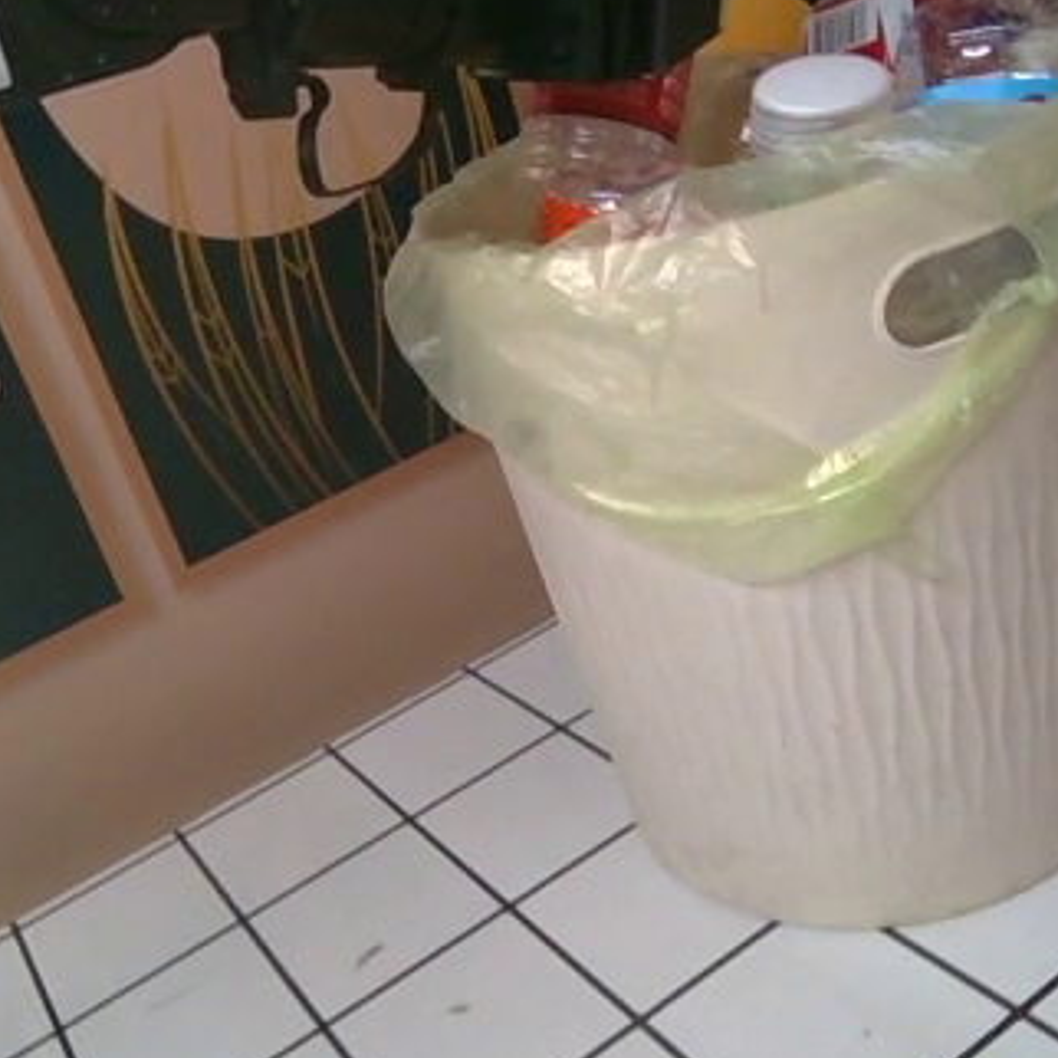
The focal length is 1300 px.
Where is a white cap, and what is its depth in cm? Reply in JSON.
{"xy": [816, 93], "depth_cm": 36.9}
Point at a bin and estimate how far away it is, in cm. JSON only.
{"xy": [829, 527], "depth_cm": 40.6}
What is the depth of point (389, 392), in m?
0.827
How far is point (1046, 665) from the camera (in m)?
0.455
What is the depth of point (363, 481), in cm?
83.2
